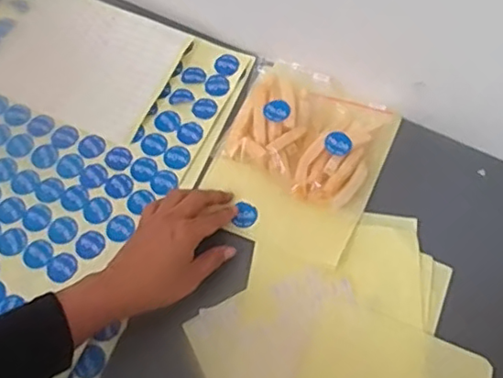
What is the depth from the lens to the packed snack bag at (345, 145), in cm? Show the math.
Opposite edges: (356, 102), (332, 209)
Real span across the line of sight ~ 11.7 cm
Apparent span = sqrt((356 - 332)**2 + (209 - 102)**2) = 110 px
Focal length ~ 590 px
Depth = focal length * real span / apparent span = 590 * 11.7 / 110 = 62.8 cm
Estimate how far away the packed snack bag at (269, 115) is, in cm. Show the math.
Opposite edges: (296, 70), (257, 168)
Real span across the line of sight ~ 11.7 cm
Apparent span = sqrt((296 - 257)**2 + (168 - 70)**2) = 105 px
Depth = focal length * real span / apparent span = 590 * 11.7 / 105 = 65.7 cm
